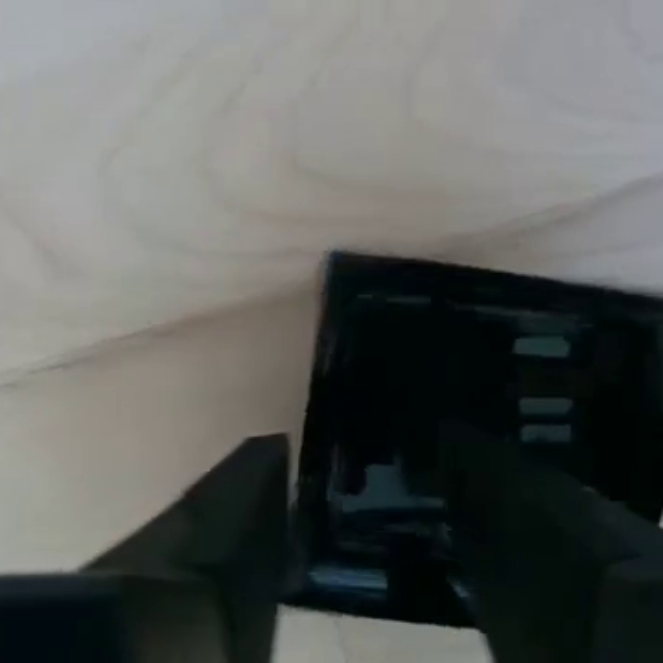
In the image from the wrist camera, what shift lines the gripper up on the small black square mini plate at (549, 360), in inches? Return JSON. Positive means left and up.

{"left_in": -1.3, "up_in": 0.7}

